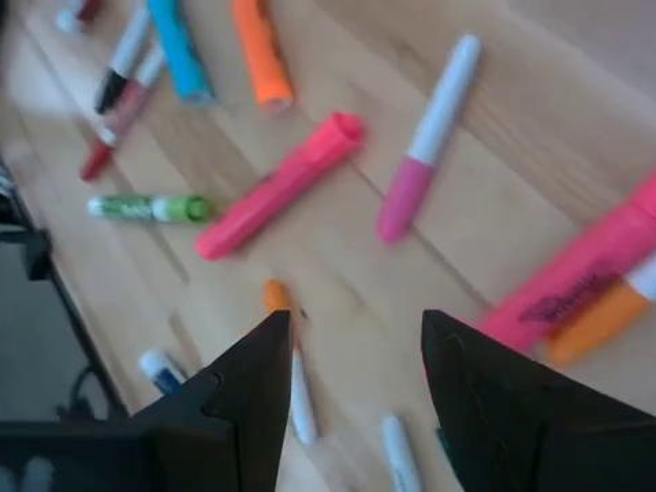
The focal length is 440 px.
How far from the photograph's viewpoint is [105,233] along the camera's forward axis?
1.139ft

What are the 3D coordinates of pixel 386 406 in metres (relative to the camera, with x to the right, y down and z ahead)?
(0.027, 0.076, 0.211)

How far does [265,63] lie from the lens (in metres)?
0.222

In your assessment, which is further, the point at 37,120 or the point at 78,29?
the point at 37,120

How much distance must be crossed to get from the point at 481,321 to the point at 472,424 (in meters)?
0.096

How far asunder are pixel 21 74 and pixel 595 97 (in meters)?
0.486

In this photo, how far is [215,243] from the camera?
0.818 feet

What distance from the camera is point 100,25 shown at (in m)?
0.335

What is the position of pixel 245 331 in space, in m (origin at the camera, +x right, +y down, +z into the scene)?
(-0.049, 0.051, 0.264)

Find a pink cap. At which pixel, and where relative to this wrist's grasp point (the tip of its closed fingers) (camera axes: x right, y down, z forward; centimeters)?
(406, 198), offset (2.6, -3.9, 8.1)

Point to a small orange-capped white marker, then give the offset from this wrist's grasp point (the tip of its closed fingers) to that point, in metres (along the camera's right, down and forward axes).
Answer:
(304, 410), offset (-0.020, 0.067, 0.123)

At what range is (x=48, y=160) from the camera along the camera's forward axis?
0.398 meters

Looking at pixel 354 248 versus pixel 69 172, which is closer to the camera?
pixel 354 248

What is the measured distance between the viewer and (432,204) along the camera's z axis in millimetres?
192

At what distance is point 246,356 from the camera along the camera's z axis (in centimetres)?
8.0

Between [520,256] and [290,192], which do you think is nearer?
[520,256]

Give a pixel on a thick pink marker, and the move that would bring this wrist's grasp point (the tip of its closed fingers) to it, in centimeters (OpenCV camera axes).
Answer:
(282, 185), offset (-3.0, -4.9, 11.2)

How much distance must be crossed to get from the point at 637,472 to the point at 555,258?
12.2 centimetres

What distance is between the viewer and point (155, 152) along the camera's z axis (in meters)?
0.303

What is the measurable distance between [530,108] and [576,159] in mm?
25
